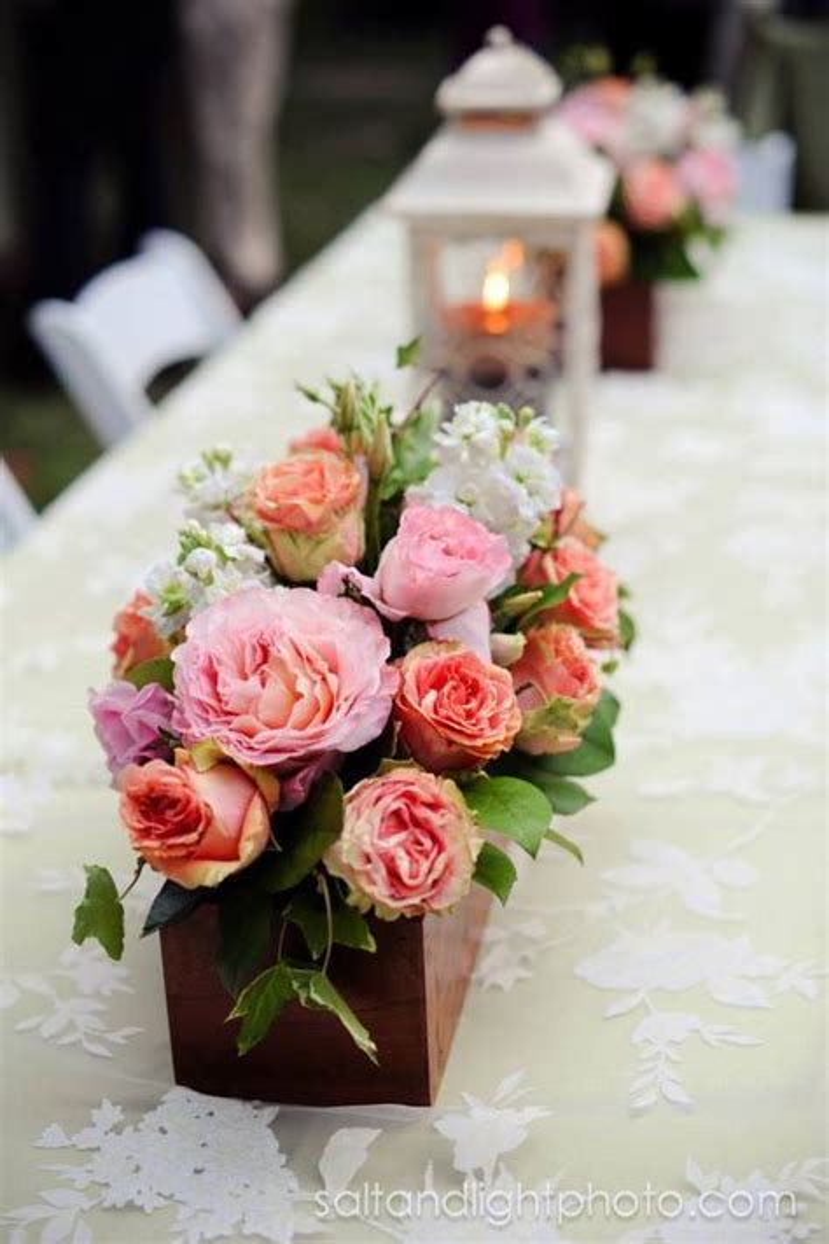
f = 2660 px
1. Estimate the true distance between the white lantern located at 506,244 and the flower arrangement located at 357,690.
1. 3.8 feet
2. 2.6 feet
2
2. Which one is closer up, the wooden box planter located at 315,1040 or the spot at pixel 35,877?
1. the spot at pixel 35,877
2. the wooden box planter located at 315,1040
2
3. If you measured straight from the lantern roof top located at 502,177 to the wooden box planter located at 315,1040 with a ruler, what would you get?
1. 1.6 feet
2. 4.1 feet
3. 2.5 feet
3
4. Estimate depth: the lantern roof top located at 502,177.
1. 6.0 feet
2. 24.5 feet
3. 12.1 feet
1
